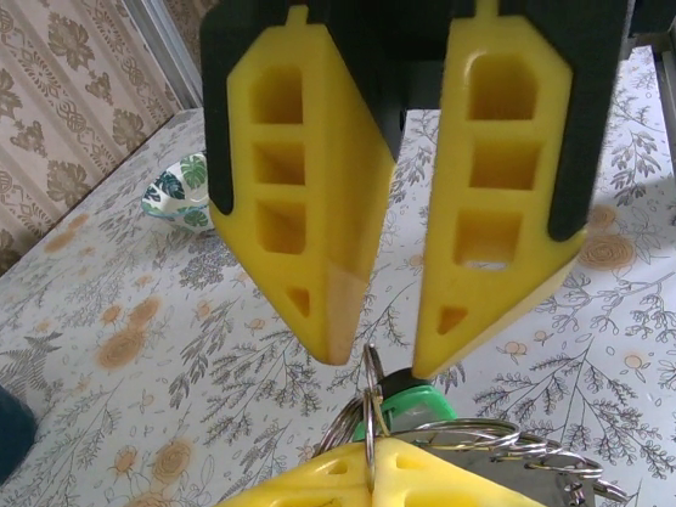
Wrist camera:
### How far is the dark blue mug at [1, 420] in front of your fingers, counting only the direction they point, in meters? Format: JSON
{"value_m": 0.193}

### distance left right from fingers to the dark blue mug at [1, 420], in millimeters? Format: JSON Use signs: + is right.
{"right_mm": -263}

